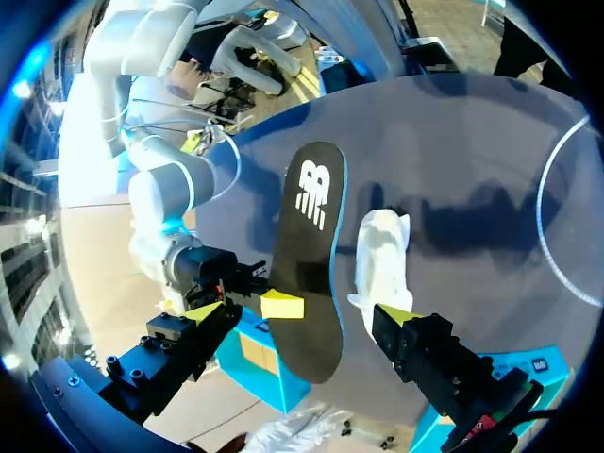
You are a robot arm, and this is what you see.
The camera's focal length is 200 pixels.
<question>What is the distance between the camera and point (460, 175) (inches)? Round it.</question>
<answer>11</answer>
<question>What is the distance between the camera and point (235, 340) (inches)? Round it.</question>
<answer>29</answer>
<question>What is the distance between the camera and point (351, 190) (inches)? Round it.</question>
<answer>17</answer>
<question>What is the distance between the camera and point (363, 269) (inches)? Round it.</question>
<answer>14</answer>
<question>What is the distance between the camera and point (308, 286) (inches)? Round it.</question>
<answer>7</answer>
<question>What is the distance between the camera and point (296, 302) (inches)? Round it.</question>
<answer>7</answer>
